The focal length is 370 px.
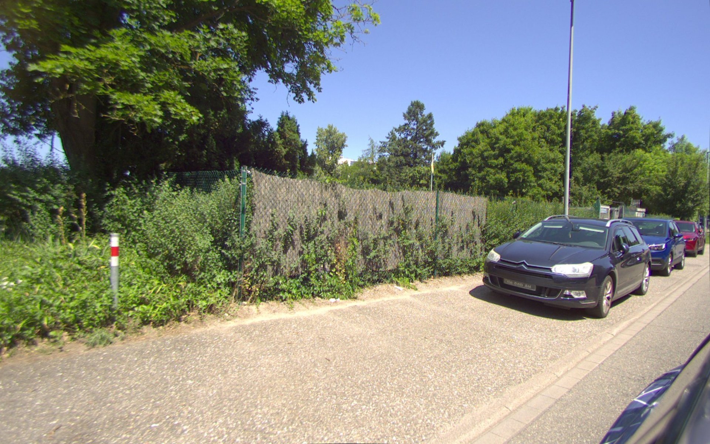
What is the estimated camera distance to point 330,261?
19.3 ft

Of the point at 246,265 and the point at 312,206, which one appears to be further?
the point at 312,206

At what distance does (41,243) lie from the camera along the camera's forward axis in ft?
16.9

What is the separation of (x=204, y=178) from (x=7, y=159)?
336 cm

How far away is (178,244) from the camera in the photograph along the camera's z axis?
4515 mm

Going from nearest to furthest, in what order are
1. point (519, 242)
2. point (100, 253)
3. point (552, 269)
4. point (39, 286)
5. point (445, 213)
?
point (39, 286) → point (100, 253) → point (552, 269) → point (519, 242) → point (445, 213)

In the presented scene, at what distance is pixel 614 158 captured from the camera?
120 feet

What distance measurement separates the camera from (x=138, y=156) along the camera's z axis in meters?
9.96

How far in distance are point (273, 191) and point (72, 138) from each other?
4752 millimetres

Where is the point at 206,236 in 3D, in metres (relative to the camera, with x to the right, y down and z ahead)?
(-2.15, 0.27, 5.48)

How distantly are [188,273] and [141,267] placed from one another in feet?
1.81

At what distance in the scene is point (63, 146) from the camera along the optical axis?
7.10 metres

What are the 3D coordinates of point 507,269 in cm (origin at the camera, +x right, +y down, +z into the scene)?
(250, 80, 584)

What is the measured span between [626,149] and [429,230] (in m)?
44.6

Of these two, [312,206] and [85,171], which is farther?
[85,171]

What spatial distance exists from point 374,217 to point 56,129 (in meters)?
6.00

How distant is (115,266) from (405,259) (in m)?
4.66

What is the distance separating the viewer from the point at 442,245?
755 cm

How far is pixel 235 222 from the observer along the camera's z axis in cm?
498

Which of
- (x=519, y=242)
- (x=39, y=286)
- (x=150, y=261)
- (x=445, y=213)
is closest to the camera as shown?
(x=39, y=286)

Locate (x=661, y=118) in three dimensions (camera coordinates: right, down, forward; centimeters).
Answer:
(3599, -1108, 4247)

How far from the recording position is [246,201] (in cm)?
526

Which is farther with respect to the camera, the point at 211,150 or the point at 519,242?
the point at 211,150
